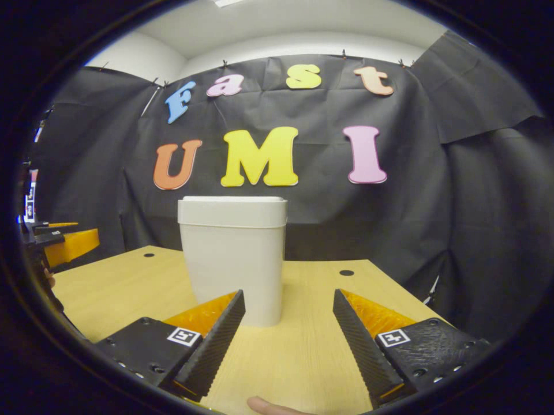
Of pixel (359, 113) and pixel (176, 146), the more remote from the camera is pixel (176, 146).
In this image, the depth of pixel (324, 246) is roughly 74.8 cm.
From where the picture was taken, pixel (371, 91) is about 67.1 cm away.
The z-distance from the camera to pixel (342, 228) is 72.8 cm.
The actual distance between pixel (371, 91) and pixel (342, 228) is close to 81.2 cm.
